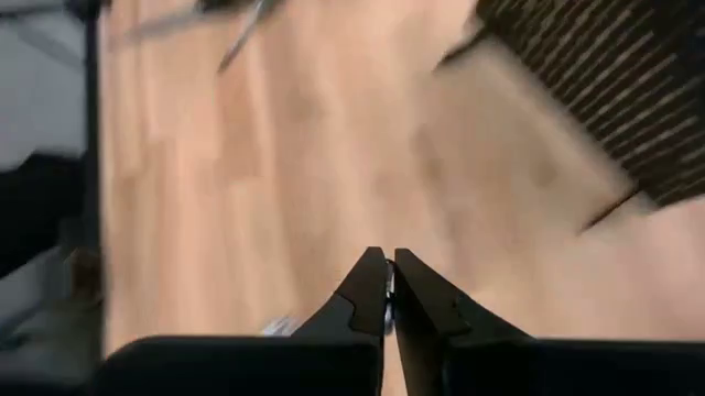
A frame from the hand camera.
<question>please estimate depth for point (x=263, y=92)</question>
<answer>Around 44.0 cm.</answer>
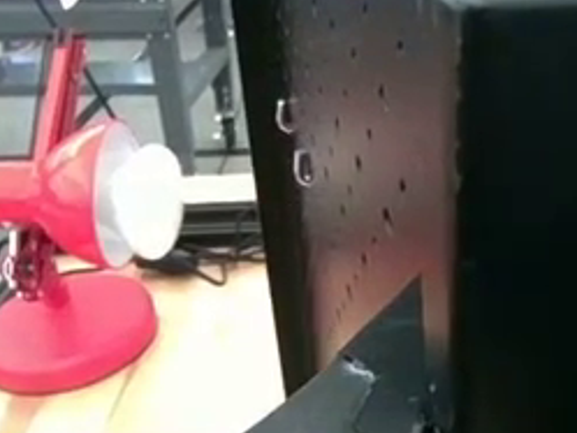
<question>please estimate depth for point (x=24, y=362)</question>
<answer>Around 61.0 cm.</answer>
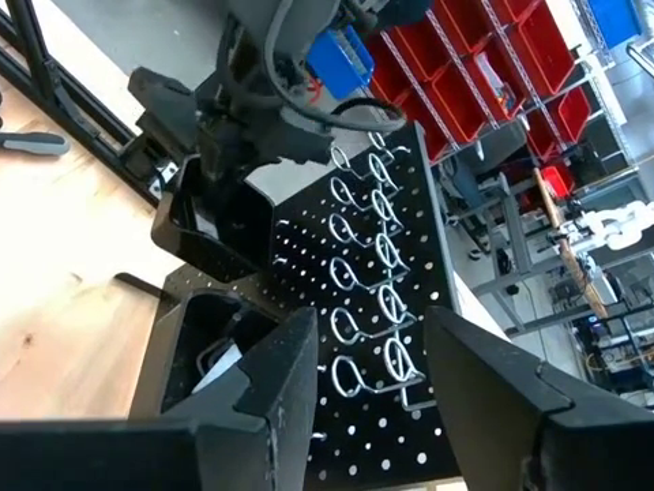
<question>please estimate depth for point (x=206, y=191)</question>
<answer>Around 41.8 cm.</answer>
